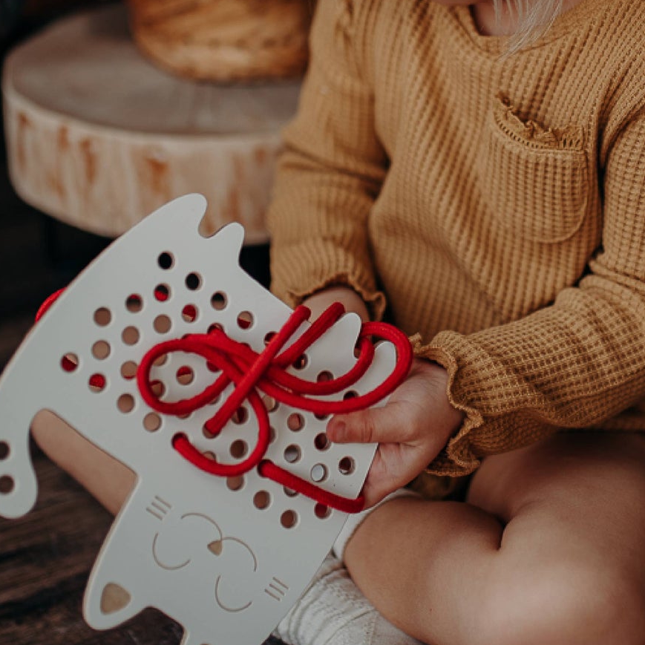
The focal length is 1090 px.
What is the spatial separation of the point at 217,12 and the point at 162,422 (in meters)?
0.65

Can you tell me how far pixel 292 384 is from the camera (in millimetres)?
657

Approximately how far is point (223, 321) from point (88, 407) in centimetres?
9

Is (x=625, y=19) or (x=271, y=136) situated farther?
(x=271, y=136)

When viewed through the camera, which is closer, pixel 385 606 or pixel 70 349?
pixel 70 349

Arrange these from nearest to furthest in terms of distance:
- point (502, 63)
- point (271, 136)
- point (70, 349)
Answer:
point (70, 349) → point (502, 63) → point (271, 136)

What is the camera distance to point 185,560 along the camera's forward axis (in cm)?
67

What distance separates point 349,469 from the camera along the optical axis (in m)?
0.69

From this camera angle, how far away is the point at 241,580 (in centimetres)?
68

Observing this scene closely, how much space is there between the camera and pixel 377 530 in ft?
2.72

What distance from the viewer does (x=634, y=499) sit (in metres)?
0.76

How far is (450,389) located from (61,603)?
0.41 metres

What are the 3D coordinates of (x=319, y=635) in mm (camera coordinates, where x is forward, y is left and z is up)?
(805, 2, -231)

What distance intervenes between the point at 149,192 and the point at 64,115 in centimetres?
12

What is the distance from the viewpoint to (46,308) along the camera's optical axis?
662mm

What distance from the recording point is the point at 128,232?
2.08 ft

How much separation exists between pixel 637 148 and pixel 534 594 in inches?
12.0

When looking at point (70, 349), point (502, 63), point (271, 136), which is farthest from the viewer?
point (271, 136)

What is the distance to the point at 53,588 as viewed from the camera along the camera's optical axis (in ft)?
3.02

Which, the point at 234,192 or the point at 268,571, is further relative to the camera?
the point at 234,192

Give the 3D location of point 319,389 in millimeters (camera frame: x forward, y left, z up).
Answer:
(660, 2, -40)

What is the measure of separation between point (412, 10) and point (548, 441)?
35cm

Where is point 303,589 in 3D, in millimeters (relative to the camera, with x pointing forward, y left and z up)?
(696, 12, -170)
